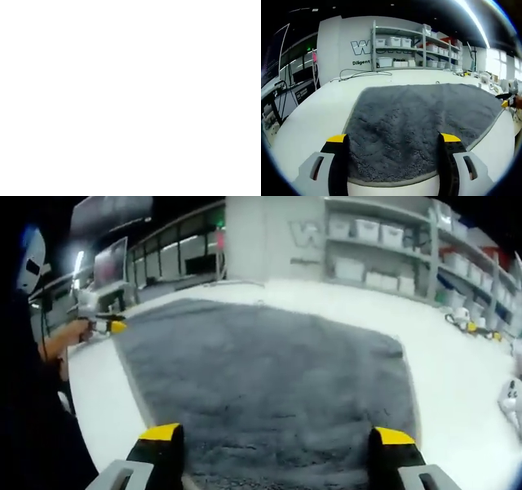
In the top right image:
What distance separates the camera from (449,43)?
2500 millimetres

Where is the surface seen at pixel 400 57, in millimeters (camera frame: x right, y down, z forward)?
(244, -1350, 2726)

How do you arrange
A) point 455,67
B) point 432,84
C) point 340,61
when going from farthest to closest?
point 455,67 > point 340,61 > point 432,84

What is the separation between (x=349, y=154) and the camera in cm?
8.3

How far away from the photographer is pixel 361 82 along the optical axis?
48.0 centimetres

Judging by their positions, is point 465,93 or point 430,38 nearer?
point 465,93

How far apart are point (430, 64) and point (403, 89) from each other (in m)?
3.079

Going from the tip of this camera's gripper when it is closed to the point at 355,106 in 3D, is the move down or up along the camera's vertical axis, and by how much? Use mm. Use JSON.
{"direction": "up", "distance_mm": 28}

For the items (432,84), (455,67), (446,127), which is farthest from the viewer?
(455,67)

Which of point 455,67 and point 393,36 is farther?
point 455,67

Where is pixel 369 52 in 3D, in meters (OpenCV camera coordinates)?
(-0.724, -1.368, 2.313)

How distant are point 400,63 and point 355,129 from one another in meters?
2.577

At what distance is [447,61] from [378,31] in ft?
11.274

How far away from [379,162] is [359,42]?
281.9 cm

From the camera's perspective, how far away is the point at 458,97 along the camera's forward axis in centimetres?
23.8

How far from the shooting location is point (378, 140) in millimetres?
112

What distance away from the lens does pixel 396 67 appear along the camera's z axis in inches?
92.91

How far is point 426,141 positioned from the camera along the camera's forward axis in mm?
106

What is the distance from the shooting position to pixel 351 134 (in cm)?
11.9

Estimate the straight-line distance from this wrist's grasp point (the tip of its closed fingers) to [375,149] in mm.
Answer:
38

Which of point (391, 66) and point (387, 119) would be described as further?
point (391, 66)

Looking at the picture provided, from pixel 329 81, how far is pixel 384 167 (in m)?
2.673

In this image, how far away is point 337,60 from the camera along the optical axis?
188.0 cm

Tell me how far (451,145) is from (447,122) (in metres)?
0.080

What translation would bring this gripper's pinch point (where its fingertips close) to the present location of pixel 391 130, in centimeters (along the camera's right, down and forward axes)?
(0.1, 0.2, 0.8)

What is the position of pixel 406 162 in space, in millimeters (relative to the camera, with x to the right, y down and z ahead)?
(16, 75, 79)

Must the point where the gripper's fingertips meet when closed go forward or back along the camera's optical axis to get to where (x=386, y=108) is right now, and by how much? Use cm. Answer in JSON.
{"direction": "forward", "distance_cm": 7.4}
